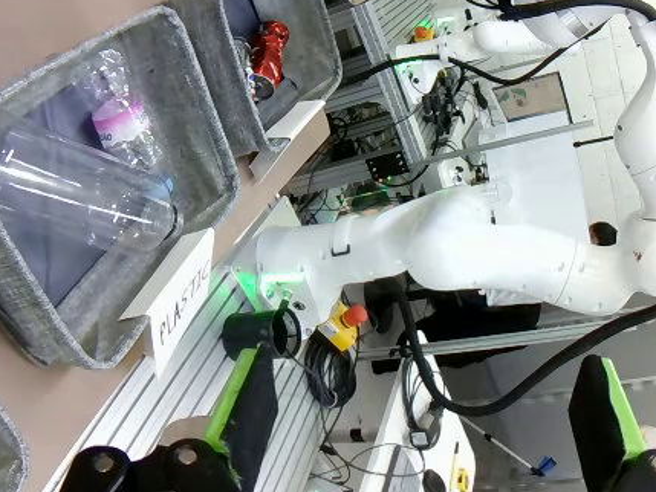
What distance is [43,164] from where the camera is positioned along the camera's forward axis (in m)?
0.47

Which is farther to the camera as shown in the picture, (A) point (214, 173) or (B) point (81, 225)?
(A) point (214, 173)

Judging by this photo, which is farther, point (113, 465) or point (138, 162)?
point (138, 162)

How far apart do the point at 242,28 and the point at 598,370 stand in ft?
2.54

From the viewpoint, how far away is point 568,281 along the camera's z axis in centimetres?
74.8

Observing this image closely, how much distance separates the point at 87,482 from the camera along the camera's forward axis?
9.1 cm

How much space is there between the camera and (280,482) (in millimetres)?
940

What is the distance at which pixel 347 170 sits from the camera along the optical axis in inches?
93.45

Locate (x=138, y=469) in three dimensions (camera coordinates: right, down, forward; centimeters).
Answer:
(-3.8, 4.4, 10.0)

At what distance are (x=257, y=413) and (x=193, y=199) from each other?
51.3cm

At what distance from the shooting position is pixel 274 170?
830 mm

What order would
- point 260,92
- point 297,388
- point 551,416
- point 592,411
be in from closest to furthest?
1. point 592,411
2. point 260,92
3. point 297,388
4. point 551,416

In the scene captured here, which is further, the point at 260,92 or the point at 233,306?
the point at 233,306

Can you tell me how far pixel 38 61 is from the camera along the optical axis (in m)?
0.47

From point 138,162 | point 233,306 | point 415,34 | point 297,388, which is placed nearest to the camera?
point 138,162

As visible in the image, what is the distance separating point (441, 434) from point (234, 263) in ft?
2.32

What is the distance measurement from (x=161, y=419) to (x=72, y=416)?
0.947 ft

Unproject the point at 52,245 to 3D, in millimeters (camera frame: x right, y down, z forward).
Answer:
(-253, 1, 467)

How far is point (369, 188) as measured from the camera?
2388 mm

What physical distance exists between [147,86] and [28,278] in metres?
0.28

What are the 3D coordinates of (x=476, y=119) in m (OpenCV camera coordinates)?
(0.683, -0.587, 2.467)

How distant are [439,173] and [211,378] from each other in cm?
151.1

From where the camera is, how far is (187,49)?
1.704ft
